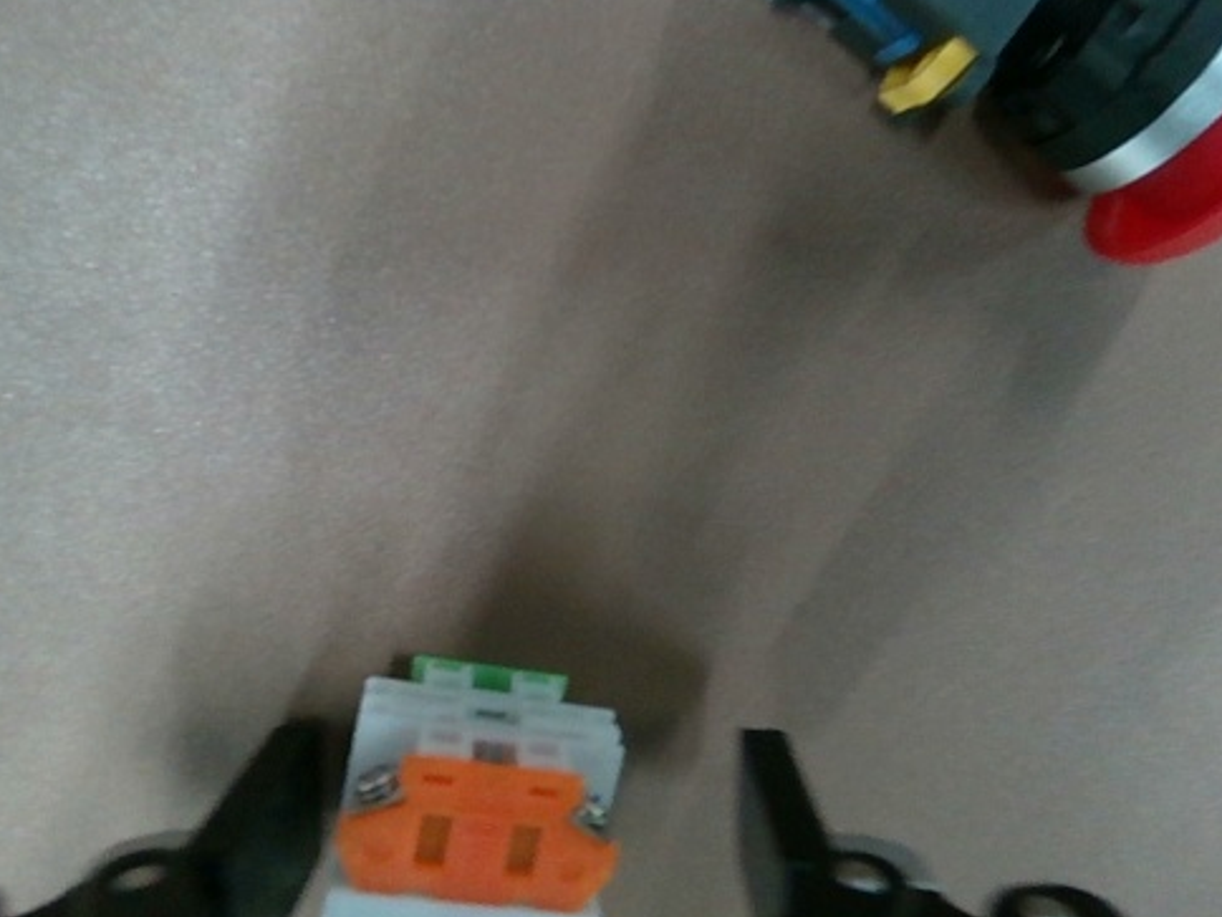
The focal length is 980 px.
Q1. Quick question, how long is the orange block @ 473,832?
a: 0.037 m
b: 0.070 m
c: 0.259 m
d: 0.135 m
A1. a

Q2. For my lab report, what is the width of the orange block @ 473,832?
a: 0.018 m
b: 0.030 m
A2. a

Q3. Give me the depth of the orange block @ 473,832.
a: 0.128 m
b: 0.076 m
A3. a

